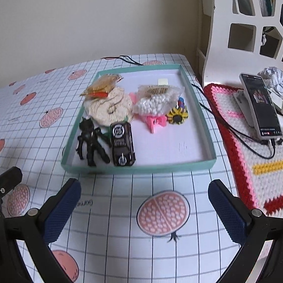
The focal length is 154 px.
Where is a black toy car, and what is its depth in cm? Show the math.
Position in the image: (122, 144)
Endpoints: (118, 122), (125, 166)
Apparent size = √((125 - 118)² + (166 - 122)²) = 45 px
True size ≈ 6.5 cm
Distance = focal length · true size / apparent size = 154 · 6.5 / 45 = 22.2 cm
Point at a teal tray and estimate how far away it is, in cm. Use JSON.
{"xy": [200, 118], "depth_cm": 26.2}
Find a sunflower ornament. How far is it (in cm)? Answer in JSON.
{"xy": [177, 116], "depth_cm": 25.6}
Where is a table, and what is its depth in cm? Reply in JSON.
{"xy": [115, 198], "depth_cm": 20.1}
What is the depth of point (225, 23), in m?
0.237
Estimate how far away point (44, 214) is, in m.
0.060
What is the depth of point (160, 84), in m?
0.320
